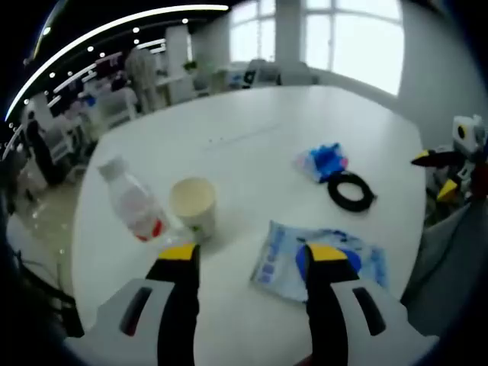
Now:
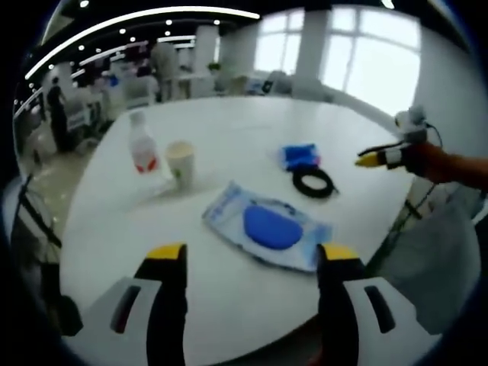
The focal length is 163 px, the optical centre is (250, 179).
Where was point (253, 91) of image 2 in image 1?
[236, 84]
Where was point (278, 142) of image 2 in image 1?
[294, 145]
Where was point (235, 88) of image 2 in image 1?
[216, 83]
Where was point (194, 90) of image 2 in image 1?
[174, 93]
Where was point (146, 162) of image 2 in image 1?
[148, 229]
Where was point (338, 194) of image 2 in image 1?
[376, 200]
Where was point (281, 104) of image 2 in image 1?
[277, 96]
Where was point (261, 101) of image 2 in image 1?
[253, 95]
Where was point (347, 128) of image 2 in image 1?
[348, 111]
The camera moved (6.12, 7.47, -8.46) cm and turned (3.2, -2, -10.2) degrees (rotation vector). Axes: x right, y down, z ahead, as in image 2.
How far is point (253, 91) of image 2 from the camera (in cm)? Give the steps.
In image 1: (236, 84)
Lens distortion: too large to triangulate
Depth ≈ 266.5 cm
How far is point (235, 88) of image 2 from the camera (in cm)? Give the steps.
In image 1: (216, 83)
Lens distortion: too large to triangulate
Depth ≈ 263.2 cm
